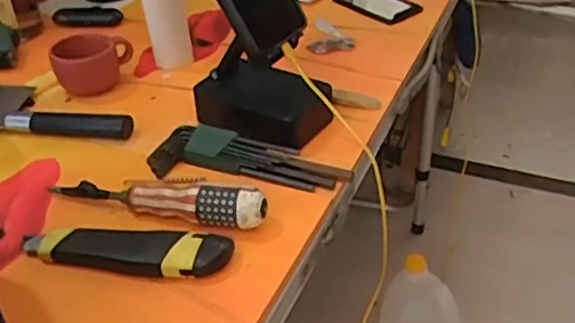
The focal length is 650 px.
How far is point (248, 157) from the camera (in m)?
0.57
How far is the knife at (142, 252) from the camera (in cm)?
48.3
